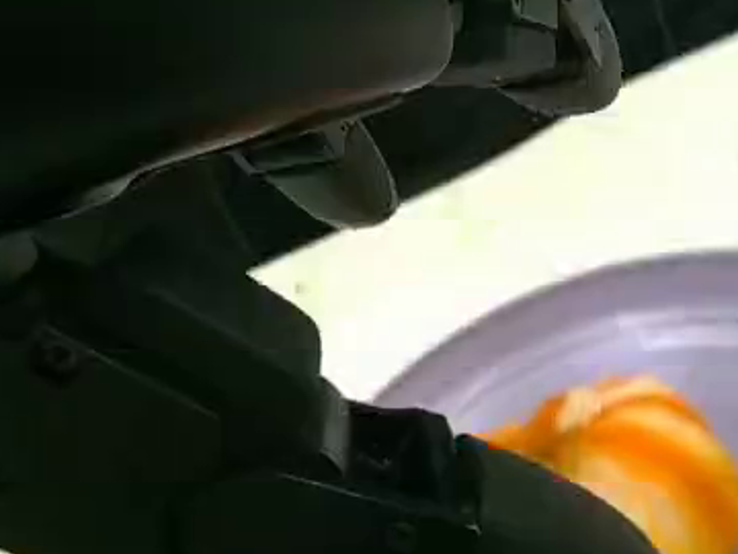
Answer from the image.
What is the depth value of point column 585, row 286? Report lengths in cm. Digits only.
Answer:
27.3
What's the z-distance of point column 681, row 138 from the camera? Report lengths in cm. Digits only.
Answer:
39.3
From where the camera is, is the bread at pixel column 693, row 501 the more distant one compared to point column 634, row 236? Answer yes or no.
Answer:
No.
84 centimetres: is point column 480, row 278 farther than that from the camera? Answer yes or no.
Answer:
No.
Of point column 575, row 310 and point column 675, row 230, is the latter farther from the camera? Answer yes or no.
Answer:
Yes.
